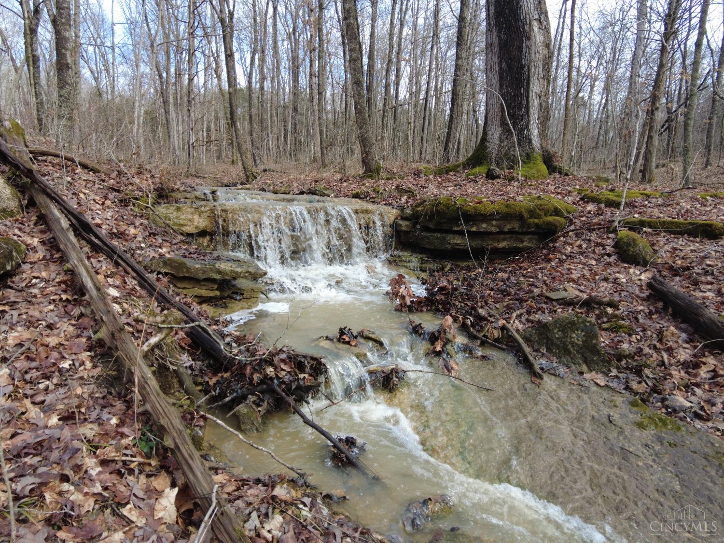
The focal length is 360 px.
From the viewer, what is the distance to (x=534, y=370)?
4734mm

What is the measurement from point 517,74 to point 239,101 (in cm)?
2811

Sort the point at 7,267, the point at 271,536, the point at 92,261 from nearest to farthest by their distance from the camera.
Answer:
1. the point at 271,536
2. the point at 7,267
3. the point at 92,261

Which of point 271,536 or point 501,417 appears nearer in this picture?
point 271,536

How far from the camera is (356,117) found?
12586 mm

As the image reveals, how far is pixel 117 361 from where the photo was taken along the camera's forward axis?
2.95 metres

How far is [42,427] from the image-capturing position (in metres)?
2.32

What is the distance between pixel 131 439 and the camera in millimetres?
2467

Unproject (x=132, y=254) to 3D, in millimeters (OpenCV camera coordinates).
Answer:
(-3428, -252, 5379)

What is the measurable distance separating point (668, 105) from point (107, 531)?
2140 cm

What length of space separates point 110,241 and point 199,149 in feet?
92.3

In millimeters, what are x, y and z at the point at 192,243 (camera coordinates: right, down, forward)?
(-3391, -560, 7215)

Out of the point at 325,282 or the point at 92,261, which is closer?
the point at 92,261

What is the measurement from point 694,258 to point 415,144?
2170 cm

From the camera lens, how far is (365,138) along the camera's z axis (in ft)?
41.0

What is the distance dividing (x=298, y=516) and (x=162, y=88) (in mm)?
25745

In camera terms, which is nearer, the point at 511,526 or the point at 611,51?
the point at 511,526

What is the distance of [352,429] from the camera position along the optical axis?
400 centimetres

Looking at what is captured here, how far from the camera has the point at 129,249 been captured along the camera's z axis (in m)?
5.43

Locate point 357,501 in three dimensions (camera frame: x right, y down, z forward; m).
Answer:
(-0.03, 1.94, 3.04)

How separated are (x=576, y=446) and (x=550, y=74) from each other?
1357 centimetres

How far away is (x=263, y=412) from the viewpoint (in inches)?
153

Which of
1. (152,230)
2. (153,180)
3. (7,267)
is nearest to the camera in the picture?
(7,267)
